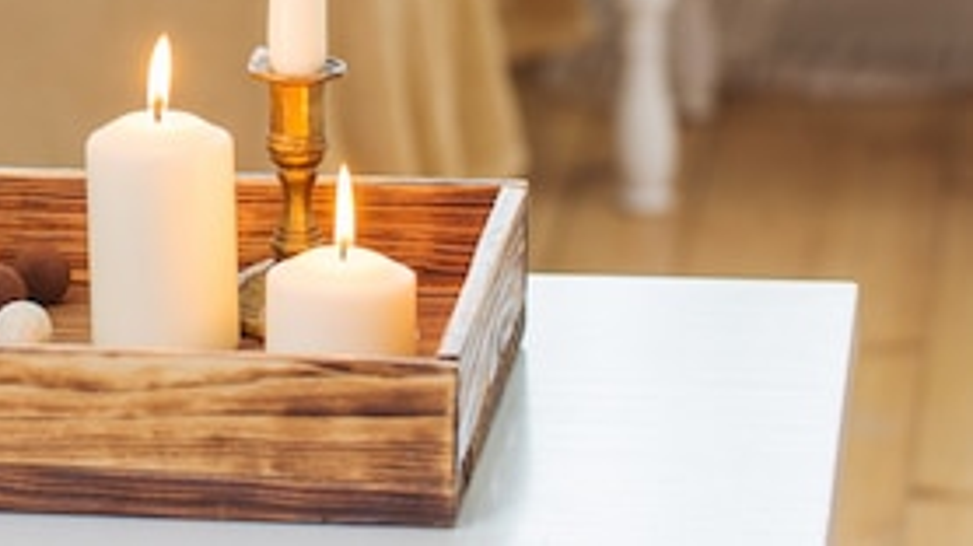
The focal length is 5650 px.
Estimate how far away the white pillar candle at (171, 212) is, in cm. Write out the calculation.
Edge pixels: (163, 34), (175, 351)
True size ≈ 11.9 cm
Size in the image = √((175 - 163)² + (351 - 34)²) = 317 px
Distance = focal length · true size / size in the image = 5650 · 11.9 / 317 = 212.1 cm
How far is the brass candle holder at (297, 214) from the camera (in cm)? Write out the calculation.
Edge pixels: (296, 77), (258, 340)
True size ≈ 10.2 cm
Size in the image = √((296 - 258)² + (340 - 77)²) = 266 px
Distance = focal length · true size / size in the image = 5650 · 10.2 / 266 = 216.7 cm
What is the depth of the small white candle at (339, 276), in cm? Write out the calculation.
Edge pixels: (343, 164), (343, 359)
True size ≈ 7.2 cm
Size in the image = 359 - 164 = 195 px
Distance = focal length · true size / size in the image = 5650 · 7.2 / 195 = 208.6 cm
